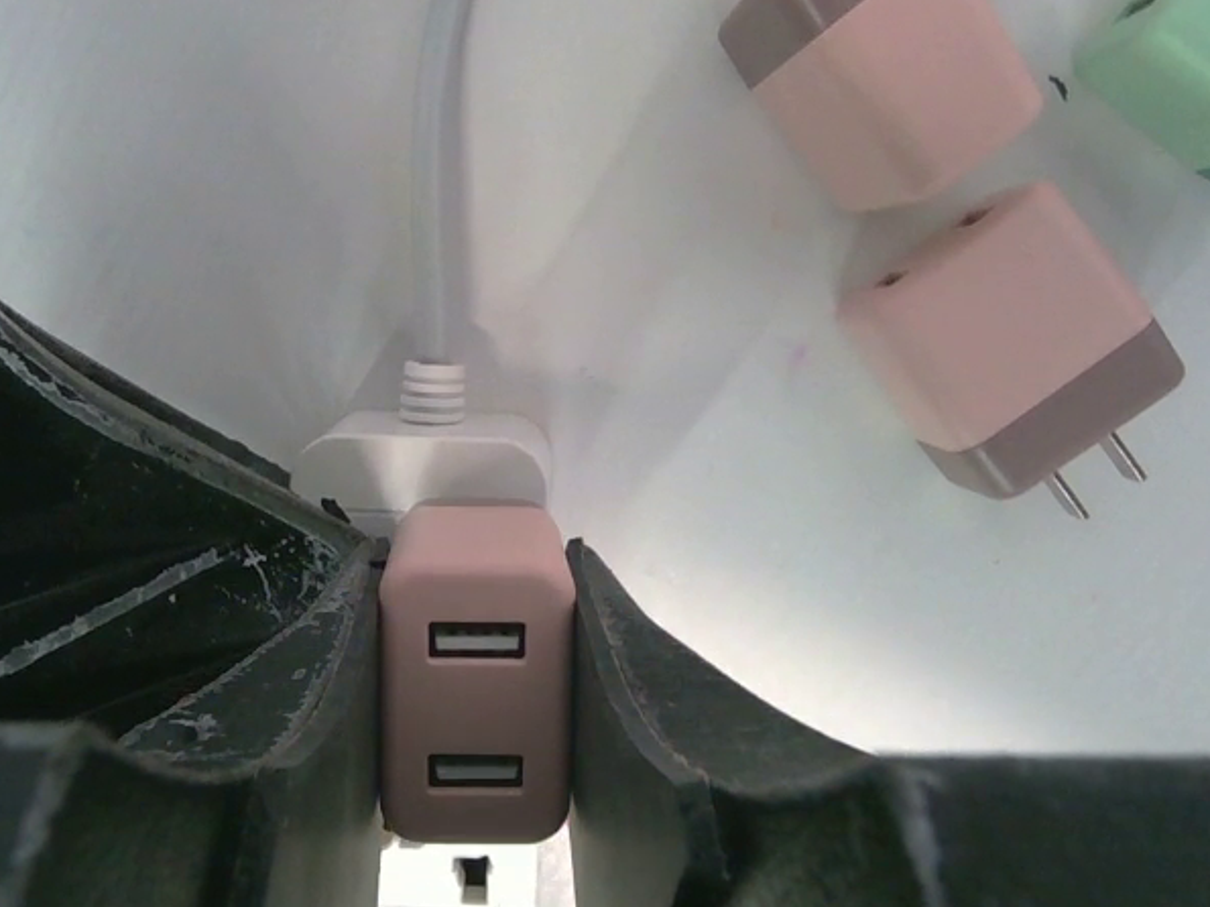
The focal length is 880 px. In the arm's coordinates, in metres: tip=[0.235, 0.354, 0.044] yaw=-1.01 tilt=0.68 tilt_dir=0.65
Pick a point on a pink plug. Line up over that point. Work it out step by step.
Pink plug: pixel (478, 590)
Going straight down, the gripper lands at: (480, 559)
Error right in the picture: about 0.002 m
Error up in the picture: about 0.009 m (measured in the arm's xy plane; from this camera angle, the point appears below the landing spot)
Picture right, in the arm's axes = (cos(yaw), sin(yaw)) = (cos(-1.01), sin(-1.01)) = (0.532, -0.847)
Picture up, in the arm's axes = (-sin(yaw), cos(yaw)) = (0.847, 0.532)
Move = error right * picture right + error up * picture up = 0.002 * (0.532, -0.847) + 0.009 * (0.847, 0.532) = (0.009, 0.003) m
Goal = tip + move = (0.235, 0.354) + (0.009, 0.003) = (0.244, 0.357) m
Distance to move = sqrt(0.009^2 + 0.003^2) = 0.009 m
Lined up before the move (within 0.02 m)? 0.009 < 0.02, so yes
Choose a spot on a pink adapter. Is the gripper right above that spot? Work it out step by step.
Pink adapter: pixel (879, 64)
Going straight down, the gripper lands at: (480, 559)
Error right in the picture: about 0.061 m
Error up in the picture: about 0.080 m
Picture right, in the arm's axes = (cos(yaw), sin(yaw)) = (cos(-1.01), sin(-1.01)) = (0.532, -0.847)
Picture up, in the arm's axes = (-sin(yaw), cos(yaw)) = (0.847, 0.532)
Move = error right * picture right + error up * picture up = 0.061 * (0.532, -0.847) + 0.080 * (0.847, 0.532) = (0.100, -0.009) m
Goal = tip + move = (0.235, 0.354) + (0.100, -0.009) = (0.335, 0.345) m
Distance to move = sqrt(0.100^2 + (-0.009)^2) = 0.100 m
Lined up (within 0.02 m)? 0.100 >= 0.02, so no
